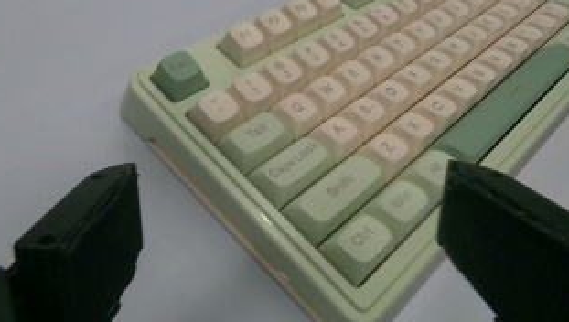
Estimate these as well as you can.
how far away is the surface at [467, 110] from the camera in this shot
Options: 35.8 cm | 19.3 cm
19.3 cm
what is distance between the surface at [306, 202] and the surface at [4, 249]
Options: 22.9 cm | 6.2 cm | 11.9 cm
11.9 cm
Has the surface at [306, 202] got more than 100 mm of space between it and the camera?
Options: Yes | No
Yes
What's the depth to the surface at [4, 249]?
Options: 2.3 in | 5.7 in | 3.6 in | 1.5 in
5.7 in
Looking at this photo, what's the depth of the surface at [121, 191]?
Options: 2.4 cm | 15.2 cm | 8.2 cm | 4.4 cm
8.2 cm
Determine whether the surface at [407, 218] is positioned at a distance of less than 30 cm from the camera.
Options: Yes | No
Yes
